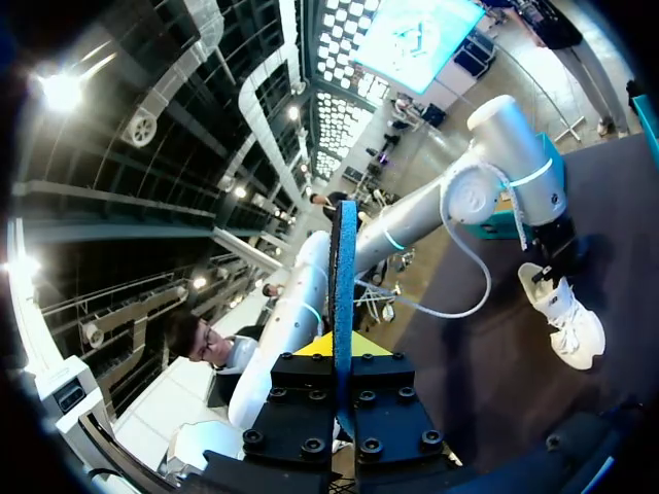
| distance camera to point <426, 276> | 2417 millimetres |
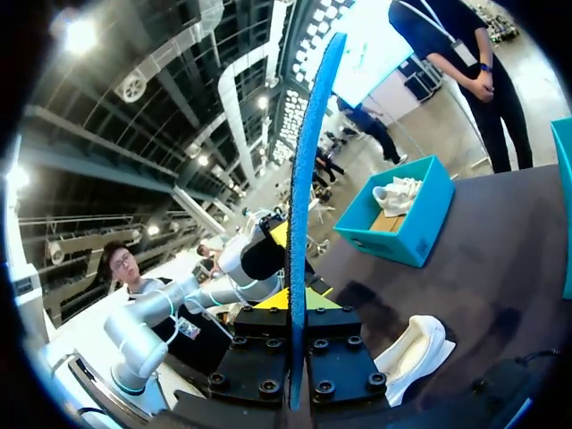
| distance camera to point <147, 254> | 5495 millimetres |
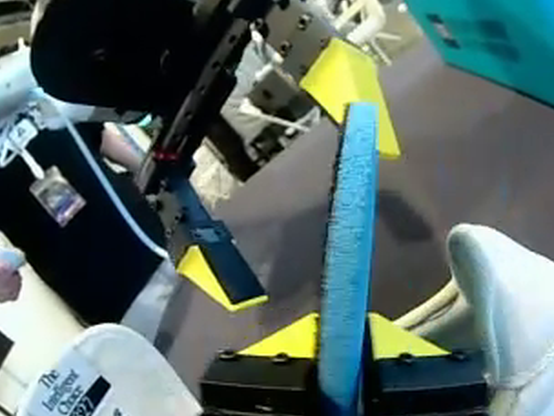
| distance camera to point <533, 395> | 77 millimetres |
